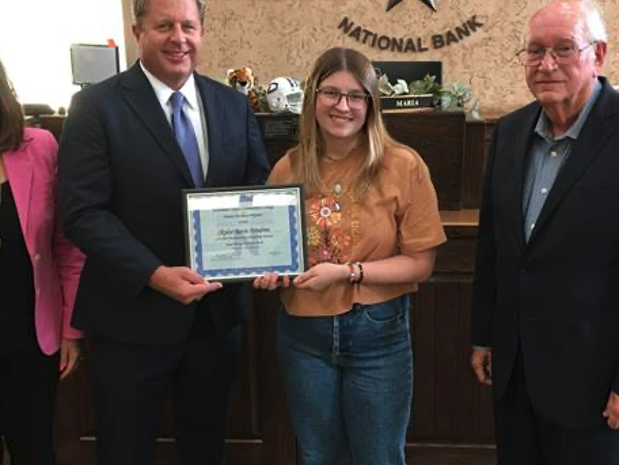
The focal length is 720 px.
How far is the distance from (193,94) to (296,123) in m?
0.51

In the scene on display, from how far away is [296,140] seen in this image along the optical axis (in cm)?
215

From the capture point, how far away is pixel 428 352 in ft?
7.35

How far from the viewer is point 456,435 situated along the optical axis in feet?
7.57

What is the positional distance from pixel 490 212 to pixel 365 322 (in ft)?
1.26

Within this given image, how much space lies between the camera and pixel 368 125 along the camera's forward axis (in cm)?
158

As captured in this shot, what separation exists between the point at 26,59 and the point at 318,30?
67.6 inches

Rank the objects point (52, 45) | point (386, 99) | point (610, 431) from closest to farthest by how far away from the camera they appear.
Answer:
point (610, 431) < point (386, 99) < point (52, 45)

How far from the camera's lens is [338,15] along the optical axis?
3555 millimetres

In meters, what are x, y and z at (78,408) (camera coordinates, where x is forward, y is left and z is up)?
(2.33, 0.75, -0.57)

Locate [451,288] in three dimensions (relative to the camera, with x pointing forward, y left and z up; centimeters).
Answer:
(219, -43, -17)

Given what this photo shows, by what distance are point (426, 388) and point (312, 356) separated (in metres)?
0.75

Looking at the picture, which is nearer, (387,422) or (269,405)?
(387,422)

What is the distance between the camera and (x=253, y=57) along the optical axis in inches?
143

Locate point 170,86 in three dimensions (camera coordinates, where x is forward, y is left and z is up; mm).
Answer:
(1634, 318, 333)

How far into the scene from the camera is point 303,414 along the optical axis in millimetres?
1698

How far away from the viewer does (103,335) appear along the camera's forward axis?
1668 mm

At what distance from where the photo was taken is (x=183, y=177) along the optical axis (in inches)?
63.0

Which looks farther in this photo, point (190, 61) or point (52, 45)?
point (52, 45)

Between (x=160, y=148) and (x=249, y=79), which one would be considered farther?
(x=249, y=79)

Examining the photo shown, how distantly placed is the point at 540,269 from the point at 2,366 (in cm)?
122

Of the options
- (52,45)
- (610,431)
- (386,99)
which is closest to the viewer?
(610,431)

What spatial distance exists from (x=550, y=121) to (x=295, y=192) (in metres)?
0.55
